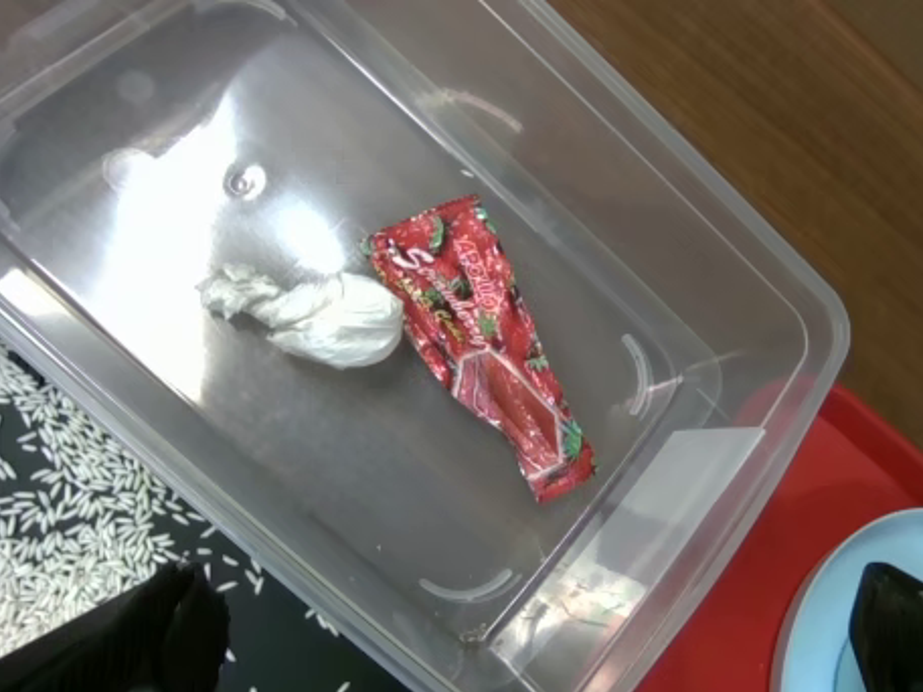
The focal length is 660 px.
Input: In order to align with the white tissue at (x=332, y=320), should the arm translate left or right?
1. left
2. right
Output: 1. left
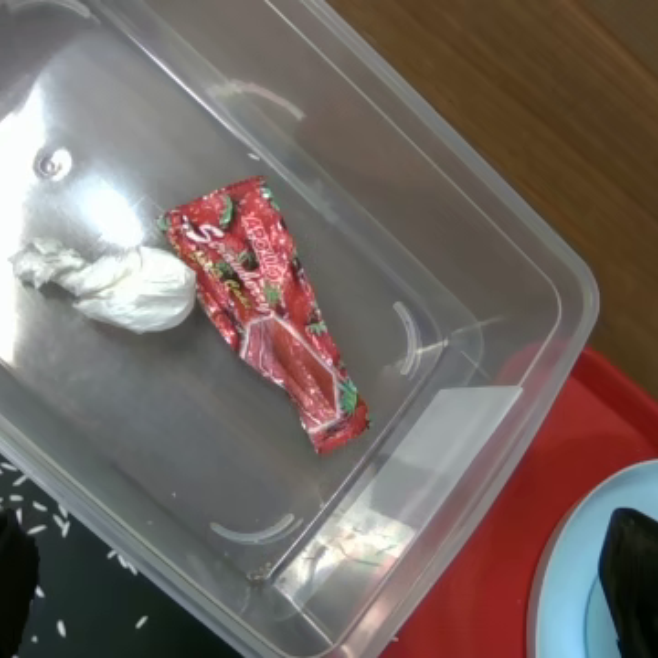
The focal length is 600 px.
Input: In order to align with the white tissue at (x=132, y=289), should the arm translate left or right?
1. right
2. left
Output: 2. left
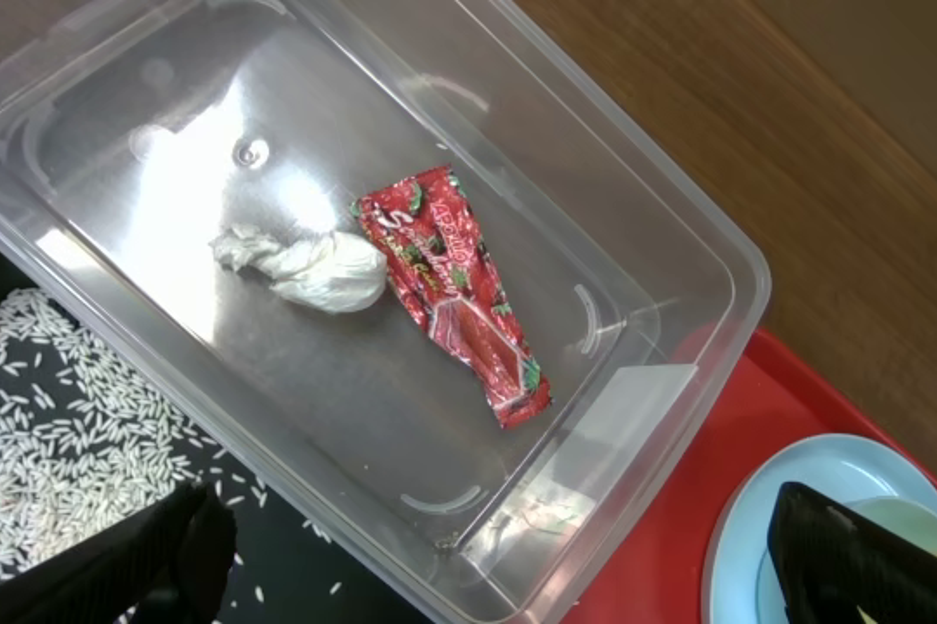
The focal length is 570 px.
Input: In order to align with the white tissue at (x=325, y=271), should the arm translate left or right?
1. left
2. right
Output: 1. left
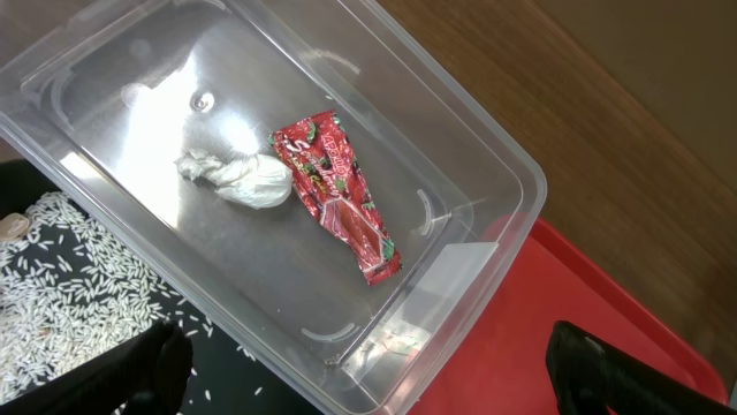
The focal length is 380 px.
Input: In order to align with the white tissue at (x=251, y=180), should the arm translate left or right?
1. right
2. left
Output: 2. left
